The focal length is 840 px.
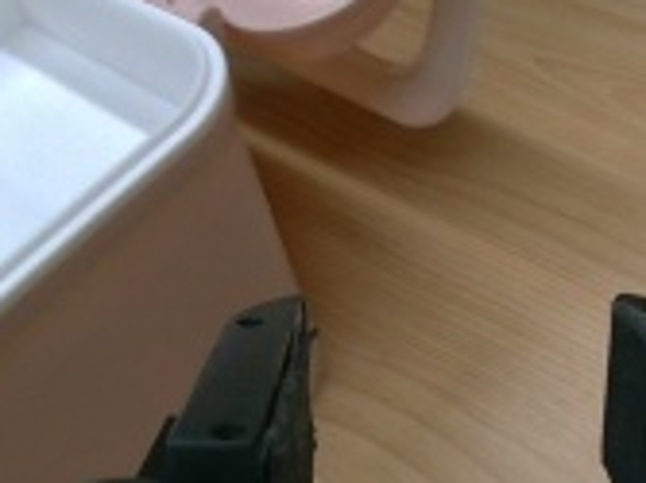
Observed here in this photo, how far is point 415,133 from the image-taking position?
0.350 m

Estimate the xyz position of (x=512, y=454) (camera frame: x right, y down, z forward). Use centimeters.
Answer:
(5.9, 6.6, 25.2)

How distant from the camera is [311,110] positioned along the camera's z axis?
371mm

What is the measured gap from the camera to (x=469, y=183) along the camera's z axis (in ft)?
1.071

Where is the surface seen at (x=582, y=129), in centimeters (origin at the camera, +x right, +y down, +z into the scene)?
(10.5, -4.5, 33.4)

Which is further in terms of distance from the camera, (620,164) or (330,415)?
(620,164)

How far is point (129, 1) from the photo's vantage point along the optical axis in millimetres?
213

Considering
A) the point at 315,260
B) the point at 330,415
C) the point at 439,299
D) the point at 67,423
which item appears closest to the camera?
the point at 67,423

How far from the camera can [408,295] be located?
0.979 ft

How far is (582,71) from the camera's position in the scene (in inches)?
13.99

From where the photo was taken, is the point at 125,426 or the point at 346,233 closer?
the point at 125,426

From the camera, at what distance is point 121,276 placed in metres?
0.184

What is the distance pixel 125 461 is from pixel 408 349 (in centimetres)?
10.7

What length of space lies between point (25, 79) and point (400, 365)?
144 millimetres

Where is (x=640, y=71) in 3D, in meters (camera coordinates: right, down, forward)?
(0.134, -0.071, 0.348)

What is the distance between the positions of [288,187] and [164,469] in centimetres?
27.3

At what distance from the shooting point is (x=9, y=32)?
25.8cm

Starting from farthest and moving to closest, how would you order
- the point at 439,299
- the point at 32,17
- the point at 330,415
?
1. the point at 439,299
2. the point at 330,415
3. the point at 32,17

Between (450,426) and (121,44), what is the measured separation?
14.8cm

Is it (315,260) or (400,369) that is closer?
(400,369)

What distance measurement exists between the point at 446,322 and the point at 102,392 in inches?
5.17

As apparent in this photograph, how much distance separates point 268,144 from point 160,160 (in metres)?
0.187

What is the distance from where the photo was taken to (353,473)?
0.259 meters
